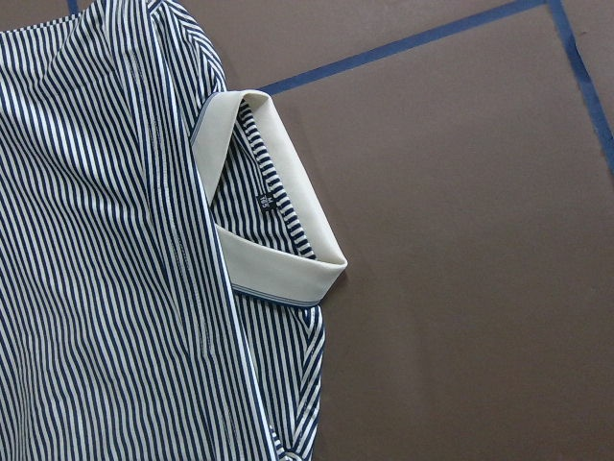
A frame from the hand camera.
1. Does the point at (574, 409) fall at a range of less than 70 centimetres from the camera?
Yep.
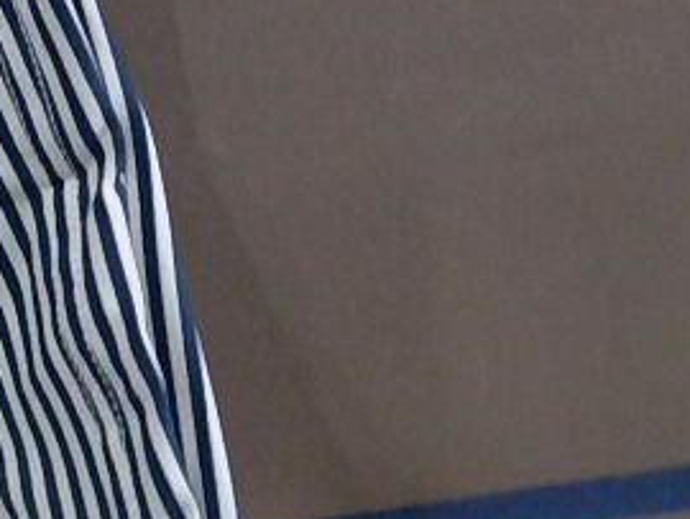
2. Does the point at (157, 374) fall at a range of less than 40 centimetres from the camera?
Yep.
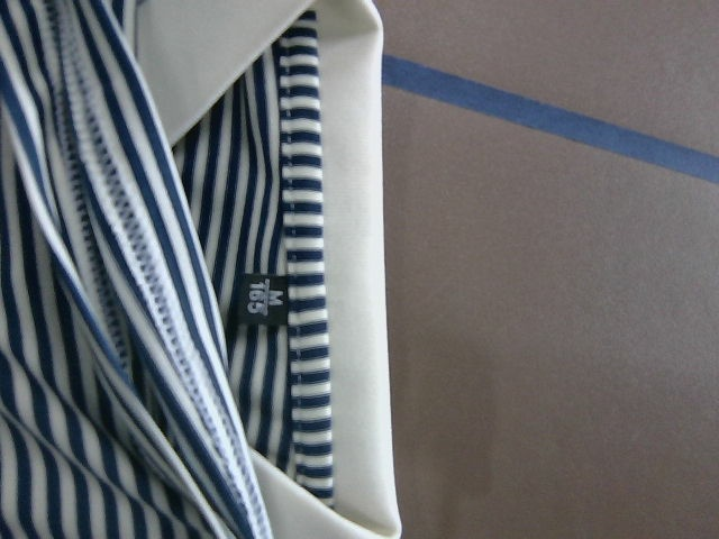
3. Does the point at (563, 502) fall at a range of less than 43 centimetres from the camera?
Yep.
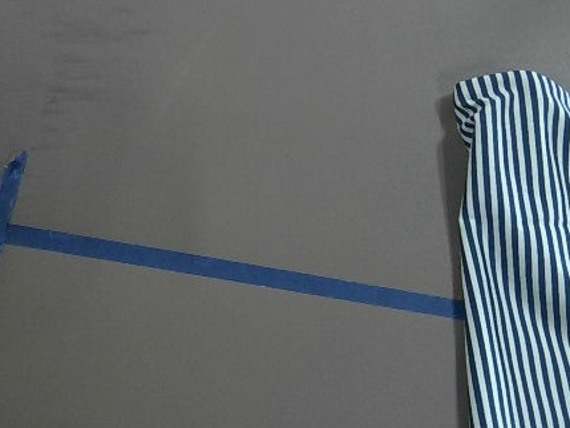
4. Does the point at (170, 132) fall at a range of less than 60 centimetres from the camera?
Yep.
